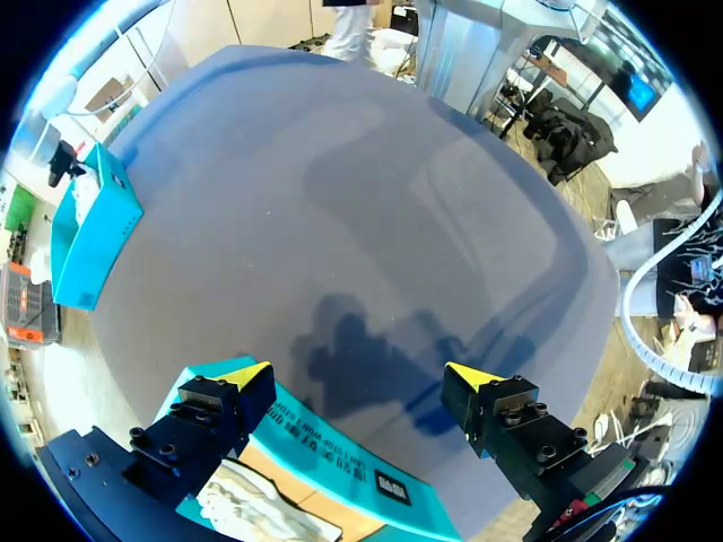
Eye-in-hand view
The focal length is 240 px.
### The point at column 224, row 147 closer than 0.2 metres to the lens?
no

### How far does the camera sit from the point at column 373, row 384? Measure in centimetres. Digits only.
30.0

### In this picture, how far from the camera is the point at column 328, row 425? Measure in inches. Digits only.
11.0

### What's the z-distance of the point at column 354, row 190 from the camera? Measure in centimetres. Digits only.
36.2

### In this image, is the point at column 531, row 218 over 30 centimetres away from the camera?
yes

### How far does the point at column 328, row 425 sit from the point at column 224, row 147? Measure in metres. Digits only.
0.538

